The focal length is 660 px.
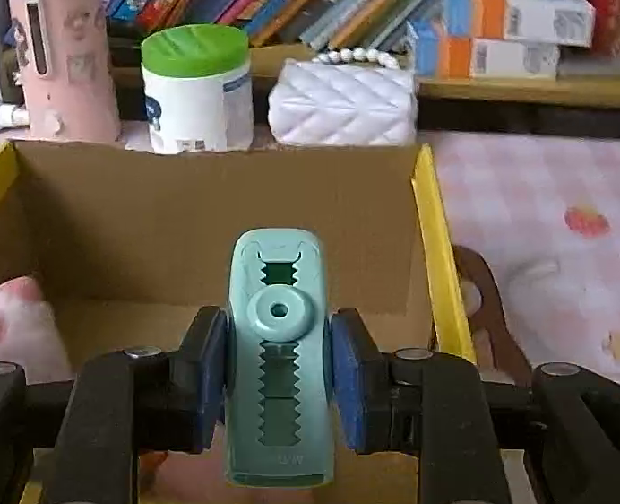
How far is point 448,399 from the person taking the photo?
0.088 m

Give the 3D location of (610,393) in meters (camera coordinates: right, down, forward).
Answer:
(0.042, 0.021, 0.086)

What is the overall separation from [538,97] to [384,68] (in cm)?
15.5

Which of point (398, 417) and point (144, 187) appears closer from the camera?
point (398, 417)

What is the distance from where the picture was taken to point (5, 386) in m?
0.084

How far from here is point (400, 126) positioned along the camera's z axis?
540mm

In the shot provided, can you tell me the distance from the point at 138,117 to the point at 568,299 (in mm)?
433

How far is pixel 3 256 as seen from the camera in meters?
0.352

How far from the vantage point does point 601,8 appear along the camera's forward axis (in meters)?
0.615

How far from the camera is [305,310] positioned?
13.2cm

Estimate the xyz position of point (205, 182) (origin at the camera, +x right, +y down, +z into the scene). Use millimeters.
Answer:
(-57, -38, 363)

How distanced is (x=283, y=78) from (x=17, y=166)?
27.5 cm

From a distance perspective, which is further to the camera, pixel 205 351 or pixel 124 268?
pixel 124 268

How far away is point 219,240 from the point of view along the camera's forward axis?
38.6 cm

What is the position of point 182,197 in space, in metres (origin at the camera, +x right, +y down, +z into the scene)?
(-0.071, -0.030, 0.369)

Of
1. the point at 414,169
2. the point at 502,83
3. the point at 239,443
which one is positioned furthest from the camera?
the point at 502,83

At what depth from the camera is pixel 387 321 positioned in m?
0.409

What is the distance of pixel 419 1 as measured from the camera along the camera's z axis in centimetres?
62.6

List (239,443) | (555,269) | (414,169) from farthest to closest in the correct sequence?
(555,269), (414,169), (239,443)

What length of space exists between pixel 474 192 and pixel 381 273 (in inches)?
6.98

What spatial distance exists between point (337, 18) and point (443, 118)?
148 mm

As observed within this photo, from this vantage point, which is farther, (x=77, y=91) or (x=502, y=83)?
(x=502, y=83)

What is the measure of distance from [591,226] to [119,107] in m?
0.451
